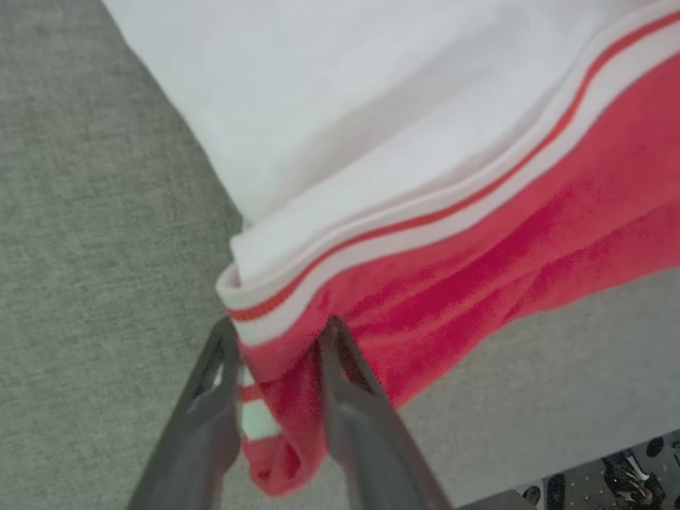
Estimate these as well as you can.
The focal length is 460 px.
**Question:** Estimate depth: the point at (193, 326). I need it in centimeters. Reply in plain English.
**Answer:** The point at (193, 326) appears at a camera distance of 10.4 centimeters.

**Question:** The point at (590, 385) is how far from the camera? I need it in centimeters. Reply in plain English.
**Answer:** Seen from the camera, the point at (590, 385) lies at a depth of 16.2 centimeters.

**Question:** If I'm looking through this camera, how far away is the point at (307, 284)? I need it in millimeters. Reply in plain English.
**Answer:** The z-distance from the camera to the point at (307, 284) is 92 millimeters.

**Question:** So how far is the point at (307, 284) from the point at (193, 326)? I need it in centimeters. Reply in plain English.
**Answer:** The distance from the point at (307, 284) to the point at (193, 326) is 3.2 centimeters.

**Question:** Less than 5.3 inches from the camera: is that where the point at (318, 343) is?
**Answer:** yes

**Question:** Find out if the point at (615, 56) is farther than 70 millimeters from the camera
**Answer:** yes

